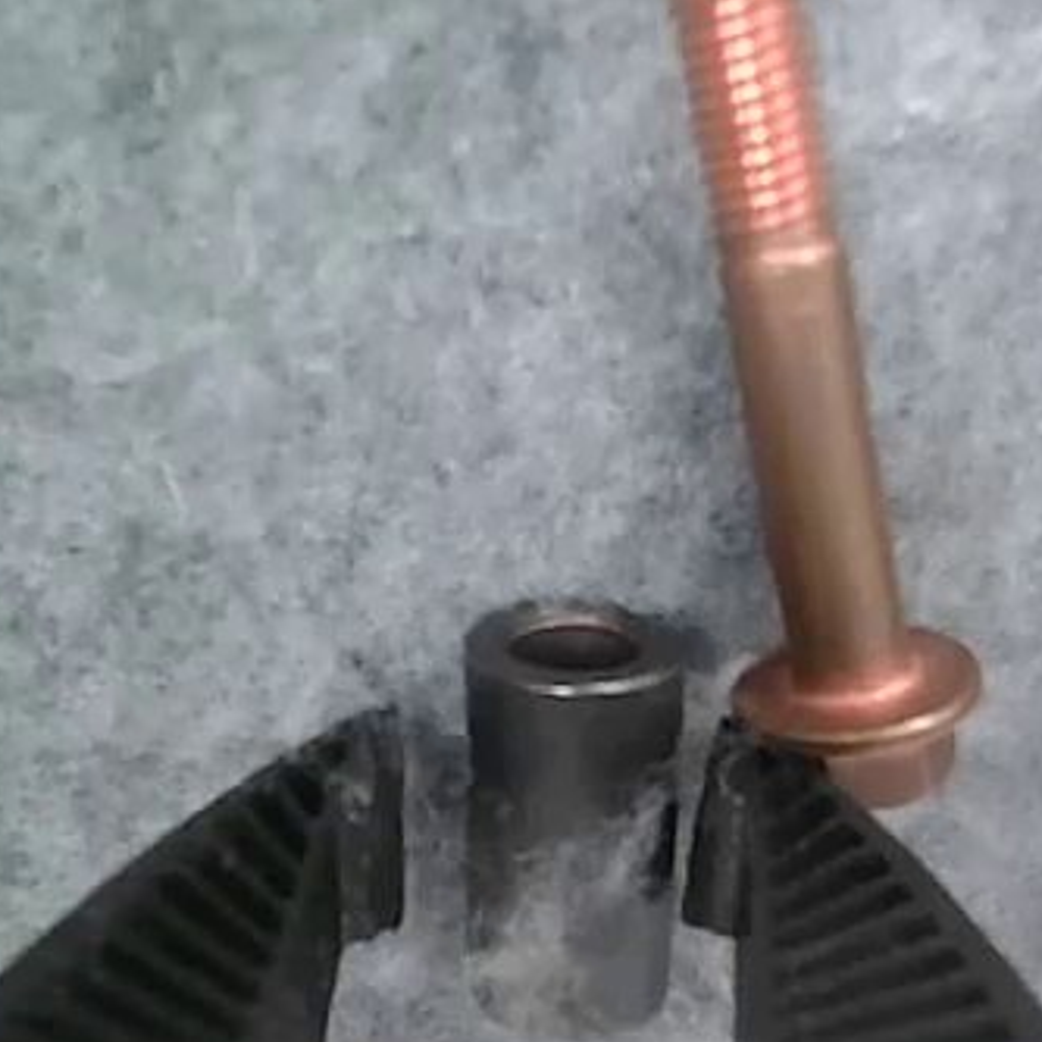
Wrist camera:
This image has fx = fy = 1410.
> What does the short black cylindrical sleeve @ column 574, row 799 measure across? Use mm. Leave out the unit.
17
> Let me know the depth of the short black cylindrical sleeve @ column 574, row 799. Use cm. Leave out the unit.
11.2
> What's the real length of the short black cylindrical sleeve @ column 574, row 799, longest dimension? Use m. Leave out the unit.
0.037
